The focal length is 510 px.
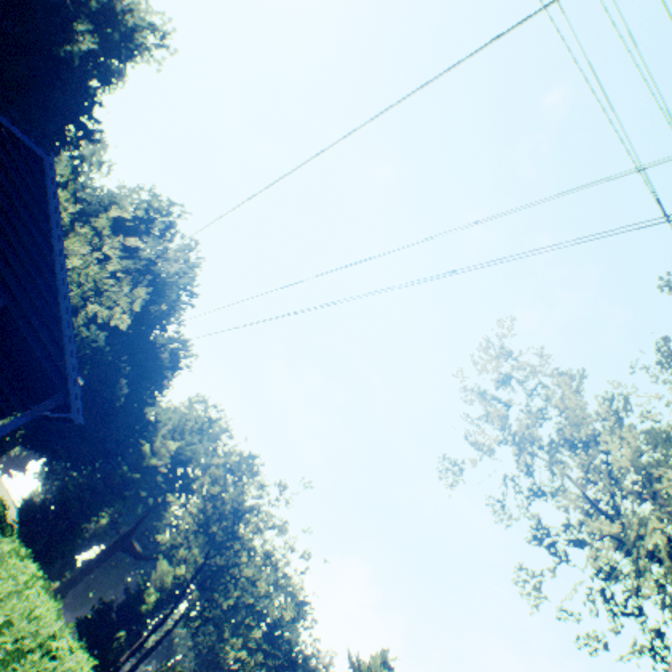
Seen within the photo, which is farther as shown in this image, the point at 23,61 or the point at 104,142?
the point at 104,142

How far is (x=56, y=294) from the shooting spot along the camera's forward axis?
40.9 feet

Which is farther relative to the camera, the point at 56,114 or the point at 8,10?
the point at 56,114

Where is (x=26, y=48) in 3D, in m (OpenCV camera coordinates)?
(-25.48, -24.18, 43.03)

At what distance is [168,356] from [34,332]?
57781 mm

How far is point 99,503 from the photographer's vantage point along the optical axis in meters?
79.0

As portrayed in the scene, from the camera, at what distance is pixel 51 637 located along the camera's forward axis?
55.4 feet

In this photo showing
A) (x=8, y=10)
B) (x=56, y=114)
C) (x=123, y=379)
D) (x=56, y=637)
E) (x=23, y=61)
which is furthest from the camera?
(x=123, y=379)

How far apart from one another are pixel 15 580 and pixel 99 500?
62.8 metres

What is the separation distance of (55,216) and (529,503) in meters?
15.3

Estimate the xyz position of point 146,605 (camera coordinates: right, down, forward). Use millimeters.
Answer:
(-23589, 33690, 72262)

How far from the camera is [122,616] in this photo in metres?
73.7

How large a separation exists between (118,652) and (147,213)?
5080 cm

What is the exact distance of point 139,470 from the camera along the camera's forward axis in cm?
8323

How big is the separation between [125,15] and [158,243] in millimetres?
29143

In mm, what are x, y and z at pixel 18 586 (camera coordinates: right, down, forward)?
(-11532, 9020, 21343)

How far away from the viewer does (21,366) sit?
14698mm

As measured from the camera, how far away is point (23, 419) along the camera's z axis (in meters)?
12.0

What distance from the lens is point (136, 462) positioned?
84.3 meters

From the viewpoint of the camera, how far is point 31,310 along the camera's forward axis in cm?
1217

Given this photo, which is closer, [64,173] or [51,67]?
[51,67]

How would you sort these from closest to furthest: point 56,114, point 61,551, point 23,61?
point 23,61 → point 56,114 → point 61,551

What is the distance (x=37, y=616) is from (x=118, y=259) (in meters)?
49.9
